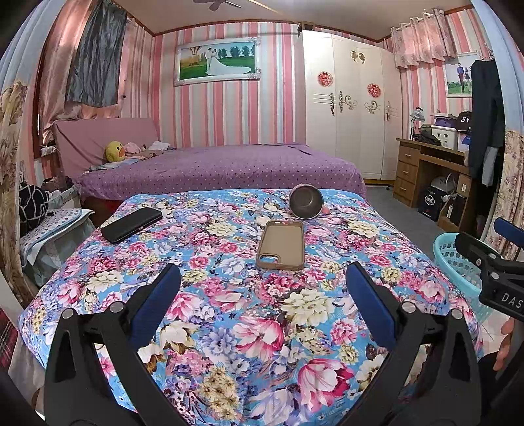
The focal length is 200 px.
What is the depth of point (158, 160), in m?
1.61
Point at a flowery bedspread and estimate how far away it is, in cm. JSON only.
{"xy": [229, 314], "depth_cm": 20.8}
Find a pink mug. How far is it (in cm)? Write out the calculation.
Location: (306, 200)
Endpoints: (289, 194), (321, 209)
Size in the image = sqrt((321 - 289)**2 + (209 - 194)**2) = 35 px
Actual size ~ 8.1 cm
Distance from the camera = focal length * actual size / size in the image = 200 * 8.1 / 35 = 46.3 cm
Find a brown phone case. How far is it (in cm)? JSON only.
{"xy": [281, 244], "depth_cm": 34.9}
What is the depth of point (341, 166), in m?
1.16
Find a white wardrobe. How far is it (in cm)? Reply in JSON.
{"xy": [347, 107], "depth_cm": 224.1}
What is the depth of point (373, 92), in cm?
215.4
